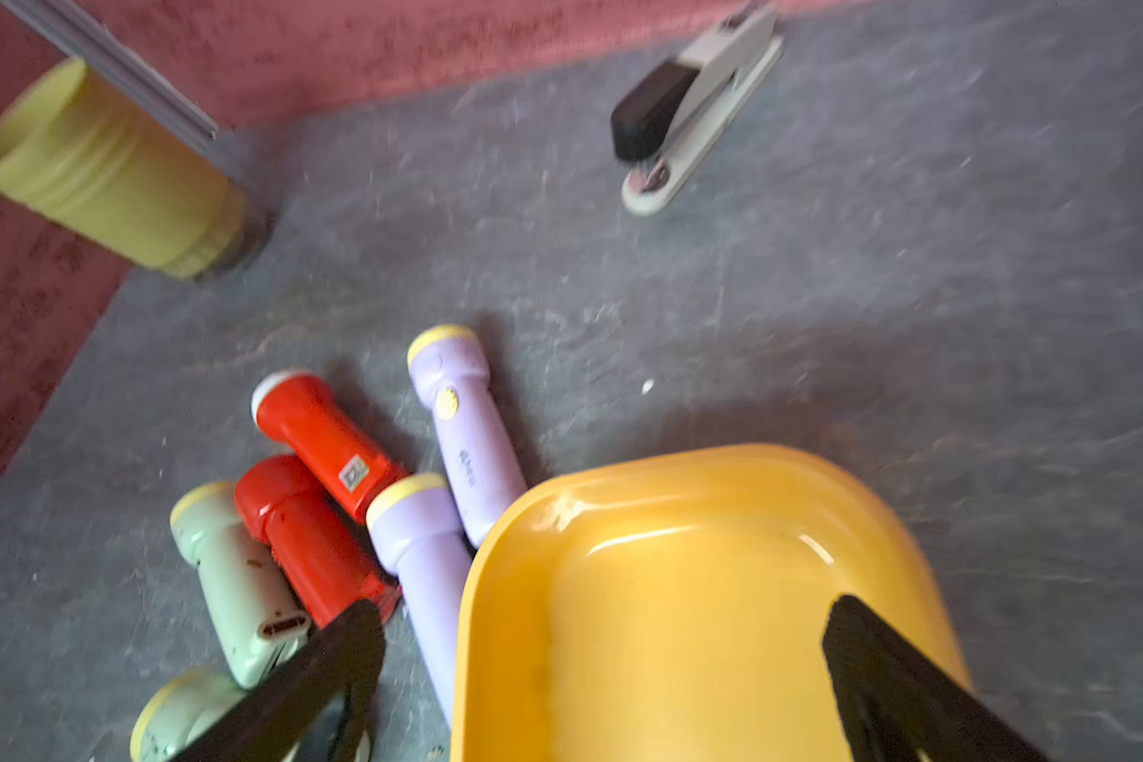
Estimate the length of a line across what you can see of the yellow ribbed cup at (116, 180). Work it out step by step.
True size ≈ 10.5 cm
Edges: (76, 231), (161, 126)
Apparent size = sqrt((161 - 76)^2 + (231 - 126)^2) = 135 px
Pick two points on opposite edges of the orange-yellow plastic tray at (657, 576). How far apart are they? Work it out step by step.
True size ≈ 16.0 cm
Edges: (462, 615), (946, 615)
Apparent size = 946 - 462 = 484 px
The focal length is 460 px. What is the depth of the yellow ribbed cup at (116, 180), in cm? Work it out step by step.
Distance from the camera = focal length * true size / apparent size = 460 * 10.5 / 135 = 35.8 cm
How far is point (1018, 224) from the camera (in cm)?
22.9
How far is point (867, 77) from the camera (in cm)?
29.4
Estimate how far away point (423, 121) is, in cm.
45.2
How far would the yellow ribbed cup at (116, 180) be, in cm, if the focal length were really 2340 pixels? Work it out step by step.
Distance from the camera = focal length * true size / apparent size = 2340 * 10.5 / 135 = 182.0 cm
